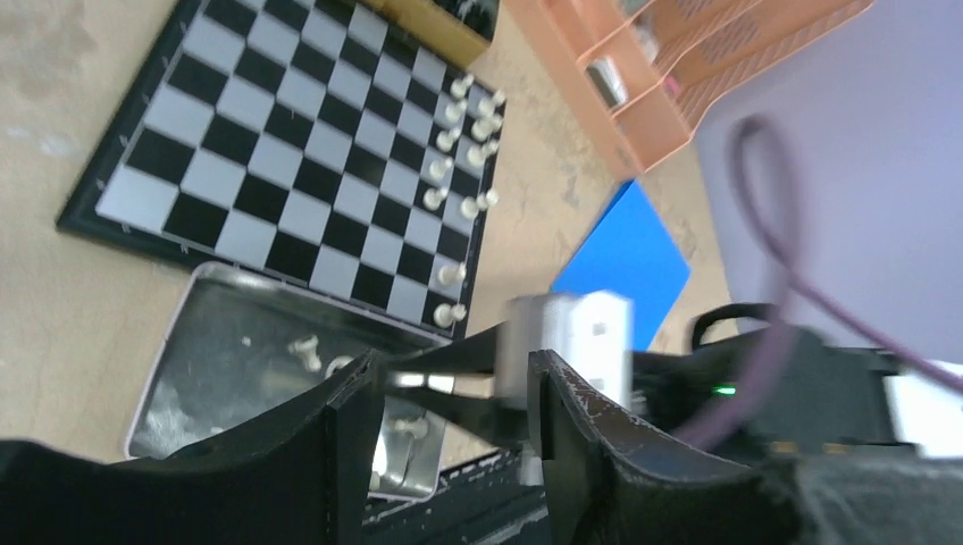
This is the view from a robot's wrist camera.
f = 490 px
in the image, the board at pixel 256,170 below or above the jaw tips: above
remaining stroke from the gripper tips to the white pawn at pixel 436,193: 261 mm
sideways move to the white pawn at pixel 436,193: 38 mm to the left
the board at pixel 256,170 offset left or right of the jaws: 155 mm to the left
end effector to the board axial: 203 mm
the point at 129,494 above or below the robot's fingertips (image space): below
